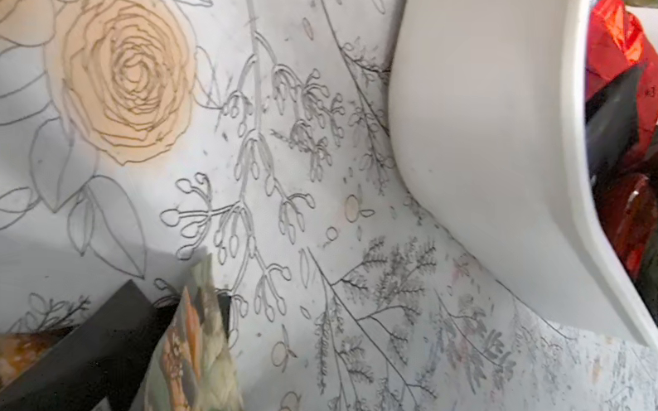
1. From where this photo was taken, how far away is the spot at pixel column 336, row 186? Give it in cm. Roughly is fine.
around 19 cm
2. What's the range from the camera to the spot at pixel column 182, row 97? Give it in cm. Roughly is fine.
around 13 cm
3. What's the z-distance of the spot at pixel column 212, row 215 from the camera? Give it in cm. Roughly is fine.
around 14 cm
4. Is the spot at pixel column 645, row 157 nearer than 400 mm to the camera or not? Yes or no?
yes
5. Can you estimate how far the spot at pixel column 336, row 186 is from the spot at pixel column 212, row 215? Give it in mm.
around 56 mm
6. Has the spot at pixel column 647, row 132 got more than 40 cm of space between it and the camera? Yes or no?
no
